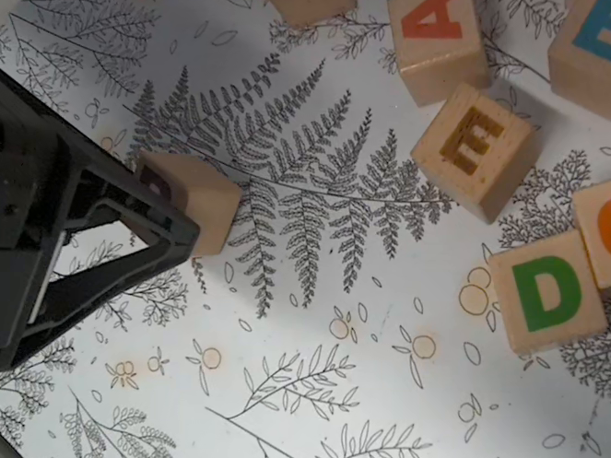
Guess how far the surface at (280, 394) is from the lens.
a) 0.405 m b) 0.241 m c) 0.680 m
b
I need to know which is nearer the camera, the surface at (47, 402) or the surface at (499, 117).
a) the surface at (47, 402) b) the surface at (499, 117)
b
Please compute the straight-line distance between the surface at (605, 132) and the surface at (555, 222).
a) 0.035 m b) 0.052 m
a
